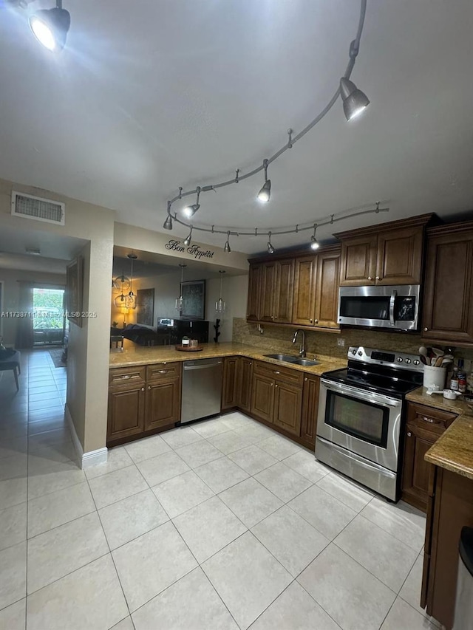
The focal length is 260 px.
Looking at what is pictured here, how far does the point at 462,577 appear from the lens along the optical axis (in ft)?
3.60

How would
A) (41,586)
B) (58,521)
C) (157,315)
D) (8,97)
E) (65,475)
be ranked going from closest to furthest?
(8,97), (41,586), (58,521), (65,475), (157,315)

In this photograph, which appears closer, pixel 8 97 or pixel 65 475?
pixel 8 97

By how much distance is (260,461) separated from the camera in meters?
2.64

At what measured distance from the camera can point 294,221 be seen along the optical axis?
104 inches

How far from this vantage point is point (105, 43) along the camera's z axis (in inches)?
36.2

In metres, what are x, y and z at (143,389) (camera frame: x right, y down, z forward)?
(-1.05, 0.84, 2.89)

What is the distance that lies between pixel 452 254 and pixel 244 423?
116 inches

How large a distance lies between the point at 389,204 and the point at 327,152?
0.98 meters

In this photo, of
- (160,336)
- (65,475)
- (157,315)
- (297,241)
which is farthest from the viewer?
(157,315)

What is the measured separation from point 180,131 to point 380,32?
0.92 metres

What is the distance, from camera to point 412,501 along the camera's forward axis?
2.11m

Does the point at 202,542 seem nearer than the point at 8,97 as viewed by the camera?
No

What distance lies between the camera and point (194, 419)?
338cm

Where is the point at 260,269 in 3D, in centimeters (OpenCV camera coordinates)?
(37, -69, 394)

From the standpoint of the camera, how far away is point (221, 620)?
4.24ft

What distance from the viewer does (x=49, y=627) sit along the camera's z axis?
4.02 feet

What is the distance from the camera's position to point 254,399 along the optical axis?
3.56 metres

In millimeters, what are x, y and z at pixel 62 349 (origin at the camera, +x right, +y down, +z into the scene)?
(-4863, 971, 7188)

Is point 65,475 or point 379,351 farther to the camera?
point 379,351

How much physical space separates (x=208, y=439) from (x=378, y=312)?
7.65 feet

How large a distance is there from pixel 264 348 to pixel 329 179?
9.10 feet

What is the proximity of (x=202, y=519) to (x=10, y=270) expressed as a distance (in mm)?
7112
